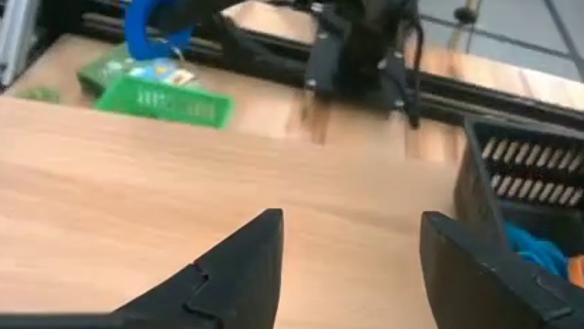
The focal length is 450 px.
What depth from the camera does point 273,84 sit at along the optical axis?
0.544 meters

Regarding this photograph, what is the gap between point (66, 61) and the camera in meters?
0.519

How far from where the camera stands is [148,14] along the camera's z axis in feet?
0.817

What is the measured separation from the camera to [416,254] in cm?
23.5

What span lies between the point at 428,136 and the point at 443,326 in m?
0.460

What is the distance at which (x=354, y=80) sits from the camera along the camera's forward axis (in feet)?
1.771

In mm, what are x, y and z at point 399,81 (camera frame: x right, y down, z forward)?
(133, -102, 537)

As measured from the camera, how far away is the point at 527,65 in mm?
2316

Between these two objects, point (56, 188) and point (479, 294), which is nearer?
point (479, 294)

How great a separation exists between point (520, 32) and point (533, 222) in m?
2.740

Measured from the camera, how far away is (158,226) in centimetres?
22.5

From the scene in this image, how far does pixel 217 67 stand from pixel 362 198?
0.348 m

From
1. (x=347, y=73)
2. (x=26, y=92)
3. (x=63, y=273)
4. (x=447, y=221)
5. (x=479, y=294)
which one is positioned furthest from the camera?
(x=347, y=73)

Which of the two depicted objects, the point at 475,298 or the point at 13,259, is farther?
the point at 13,259

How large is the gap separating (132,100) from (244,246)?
0.410m

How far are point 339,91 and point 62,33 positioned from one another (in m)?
0.340

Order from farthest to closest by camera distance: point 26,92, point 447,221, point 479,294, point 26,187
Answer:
point 26,92 → point 26,187 → point 447,221 → point 479,294

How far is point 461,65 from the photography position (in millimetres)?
642

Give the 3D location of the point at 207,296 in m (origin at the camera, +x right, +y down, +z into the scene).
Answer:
(-0.012, 0.019, 0.065)

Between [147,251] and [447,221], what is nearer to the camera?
[447,221]

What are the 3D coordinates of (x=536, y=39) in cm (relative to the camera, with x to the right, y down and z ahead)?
(145.7, -74.7, 252.9)

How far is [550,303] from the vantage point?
0.061 metres

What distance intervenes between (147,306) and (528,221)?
0.257m
